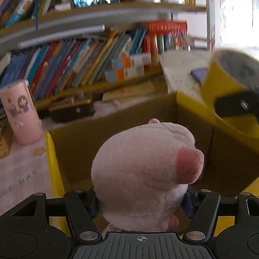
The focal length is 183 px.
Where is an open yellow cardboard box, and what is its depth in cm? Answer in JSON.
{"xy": [201, 114], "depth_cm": 28.2}
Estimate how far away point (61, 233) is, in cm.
5.8
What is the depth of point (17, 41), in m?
0.520
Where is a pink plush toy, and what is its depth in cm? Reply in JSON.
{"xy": [142, 172], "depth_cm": 9.4}
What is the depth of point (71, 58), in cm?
56.8
